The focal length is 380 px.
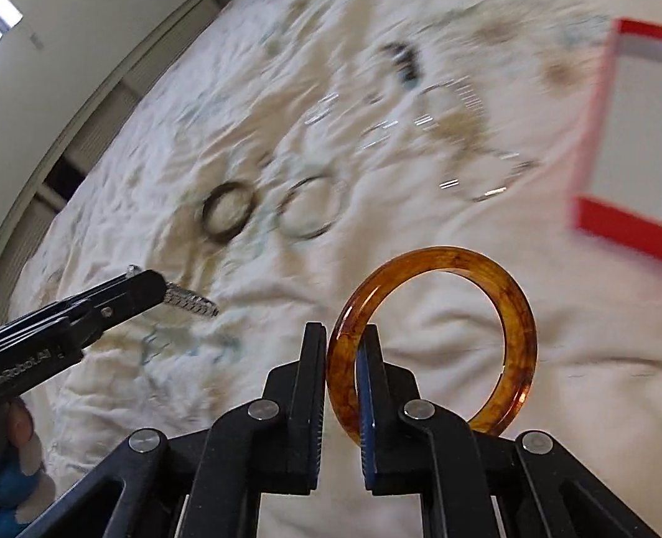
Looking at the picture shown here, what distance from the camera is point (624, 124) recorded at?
211mm

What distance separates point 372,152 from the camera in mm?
343

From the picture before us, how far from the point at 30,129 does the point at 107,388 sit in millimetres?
1413

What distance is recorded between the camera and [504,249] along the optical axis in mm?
230

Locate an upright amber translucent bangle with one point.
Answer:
[433, 341]

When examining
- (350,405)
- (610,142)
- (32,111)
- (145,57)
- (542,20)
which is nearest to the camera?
(350,405)

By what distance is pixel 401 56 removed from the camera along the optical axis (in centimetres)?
39.7

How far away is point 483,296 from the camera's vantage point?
0.220 metres

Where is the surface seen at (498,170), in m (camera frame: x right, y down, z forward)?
(0.125, -0.072, 0.260)

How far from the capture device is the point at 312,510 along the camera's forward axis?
0.626ft

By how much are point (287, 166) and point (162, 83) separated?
0.886 metres

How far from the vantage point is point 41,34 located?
3.346ft

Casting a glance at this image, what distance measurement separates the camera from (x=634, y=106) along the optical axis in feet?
0.692

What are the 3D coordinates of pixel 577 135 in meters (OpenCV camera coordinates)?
(0.185, -0.096, 0.232)

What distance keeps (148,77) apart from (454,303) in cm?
187.1

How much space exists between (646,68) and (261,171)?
41.2 centimetres

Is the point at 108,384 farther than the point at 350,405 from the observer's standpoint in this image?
Yes

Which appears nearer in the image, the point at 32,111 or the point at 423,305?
the point at 423,305
